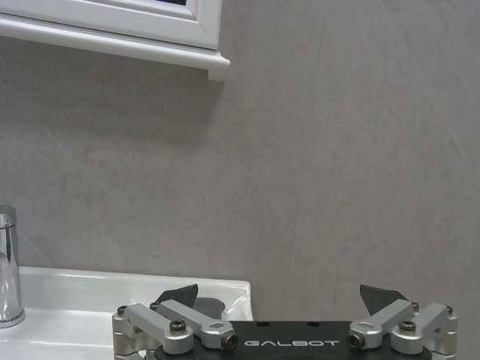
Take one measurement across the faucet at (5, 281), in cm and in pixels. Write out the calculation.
Actual size ≈ 20.2 cm
Endpoints: (5, 205), (5, 327)
Size in the image = 327 - 205 = 122 px
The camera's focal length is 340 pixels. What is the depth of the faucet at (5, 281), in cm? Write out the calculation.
Distance from the camera = focal length × actual size / size in the image = 340 × 20.2 / 122 = 56.3 cm
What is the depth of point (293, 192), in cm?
67.2
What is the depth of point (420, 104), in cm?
67.9
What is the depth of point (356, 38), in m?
0.63
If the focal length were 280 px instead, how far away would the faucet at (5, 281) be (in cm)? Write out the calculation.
Distance from the camera = focal length × actual size / size in the image = 280 × 20.2 / 122 = 46.4 cm
